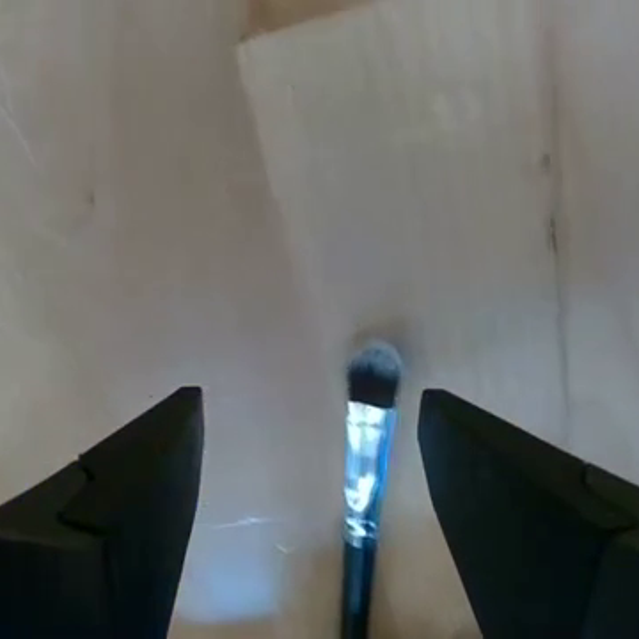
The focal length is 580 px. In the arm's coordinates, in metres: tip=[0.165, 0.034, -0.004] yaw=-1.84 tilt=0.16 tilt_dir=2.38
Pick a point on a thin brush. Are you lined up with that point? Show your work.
Thin brush: at (364, 465)
Spot straight below the gripper: (318, 376)
Error right in the image ≈ 0.011 m
Error up in the image ≈ -0.023 m
Image right, in the arm's axes = (cos(yaw), sin(yaw)) = (cos(-1.84), sin(-1.84)) = (-0.266, -0.964)
Image up, in the arm's axes = (-sin(yaw), cos(yaw)) = (0.964, -0.266)
Move = error right · image right + error up · image up = 0.011 · (-0.266, -0.964) + (-0.023) · (0.964, -0.266) = (-0.025, -0.004) m
Target = tip + move = (0.165, 0.034) + (-0.025, -0.004) = (0.140, 0.030) m
Distance to move = √((-0.025)² + (-0.004)²) = 0.025 m
Lined up (within 0.02 m)? 0.025 ≥ 0.02, so no
